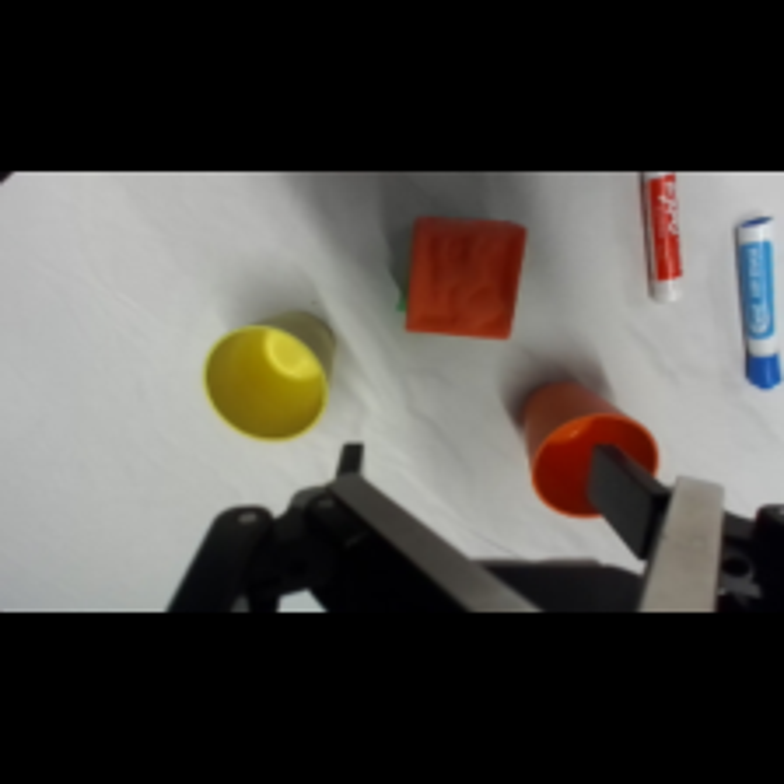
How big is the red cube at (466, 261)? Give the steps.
Actual size ≈ 5.5 cm
Edge pixels: (461, 333), (469, 221)
Apparent size = √((469 − 461)² + (333 − 221)²) = 112 px
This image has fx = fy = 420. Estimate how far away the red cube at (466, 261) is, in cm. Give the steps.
Depth = focal length × actual size ÷ apparent size = 420 × 5.5 ÷ 112 = 20.6 cm
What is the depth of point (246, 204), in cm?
30.2
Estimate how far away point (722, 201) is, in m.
0.283
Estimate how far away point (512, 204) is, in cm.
29.2
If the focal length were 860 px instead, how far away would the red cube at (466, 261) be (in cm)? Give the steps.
Depth = focal length × actual size ÷ apparent size = 860 × 5.5 ÷ 112 = 42.2 cm
